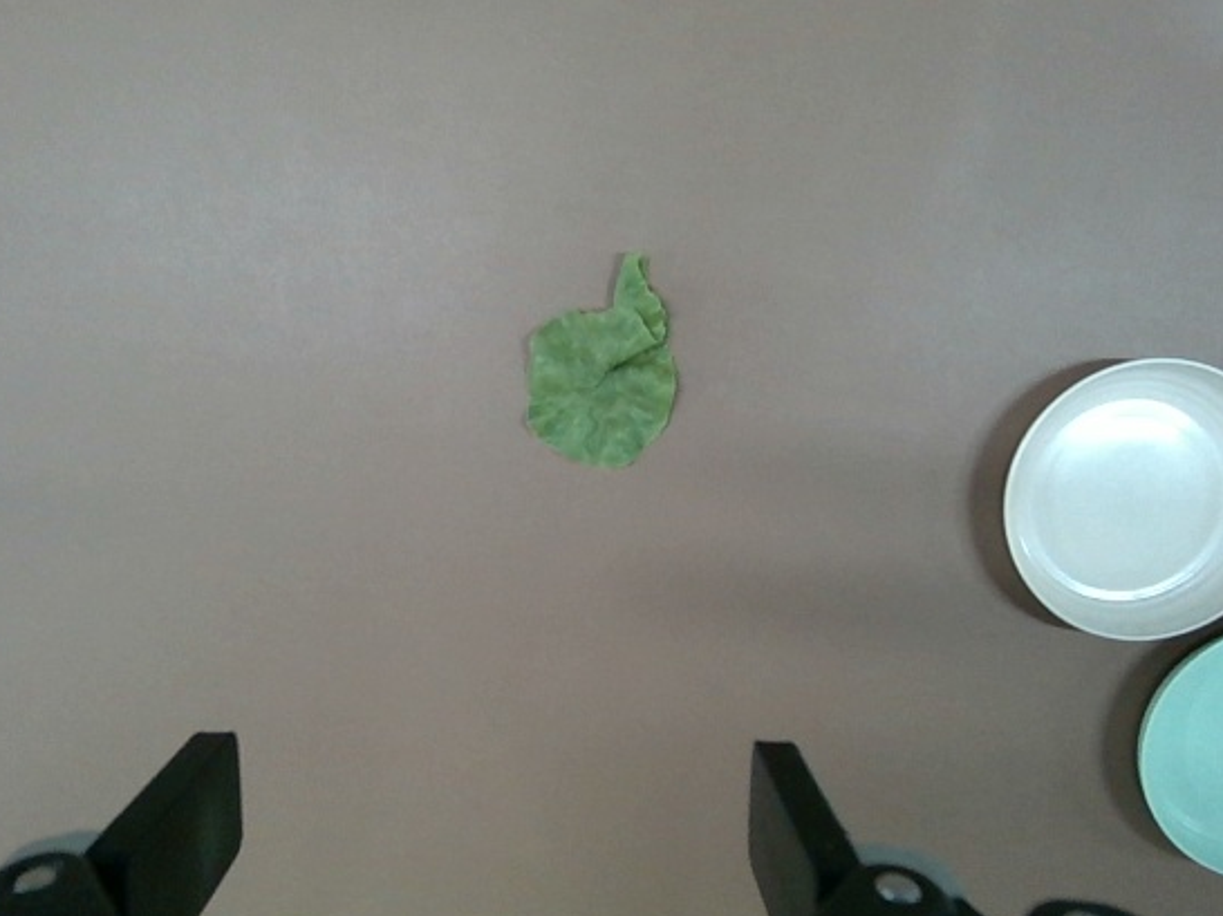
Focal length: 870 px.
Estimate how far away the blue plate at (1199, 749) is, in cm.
66.0
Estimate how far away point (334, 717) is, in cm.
66.0
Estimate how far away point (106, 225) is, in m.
0.61
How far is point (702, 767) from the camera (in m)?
0.66
